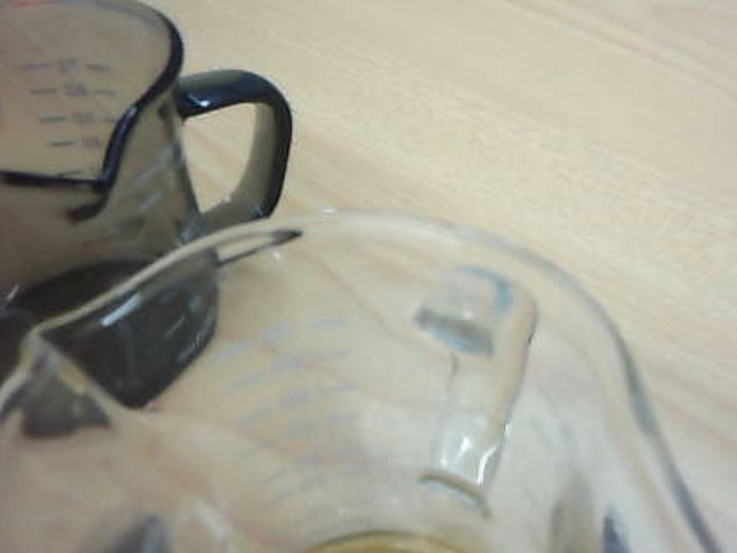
> Which is the closer of the two, the spot at pixel (x=473, y=40) or the spot at pixel (x=687, y=216)? Tell me briefly.
The spot at pixel (x=687, y=216) is closer.
> Which is the closer of the two, the spot at pixel (x=485, y=339) or the spot at pixel (x=659, y=477)? Tell me briefly.
The spot at pixel (x=659, y=477) is closer.
> Which is the closer of the two, the spot at pixel (x=409, y=461) or the spot at pixel (x=633, y=183)? Tell me briefly.
The spot at pixel (x=409, y=461) is closer.
> Find out if the spot at pixel (x=19, y=319) is farther than 30 cm from the camera
no
> How much distance lies between the spot at pixel (x=409, y=461) and the spot at pixel (x=633, y=183), point to point? Round it. Tell me briefly.
~10 cm
> Measure how far the spot at pixel (x=687, y=216) and the spot at pixel (x=473, y=40) are from each other. Round it. Tell me briefly.
Estimated: 10 cm.
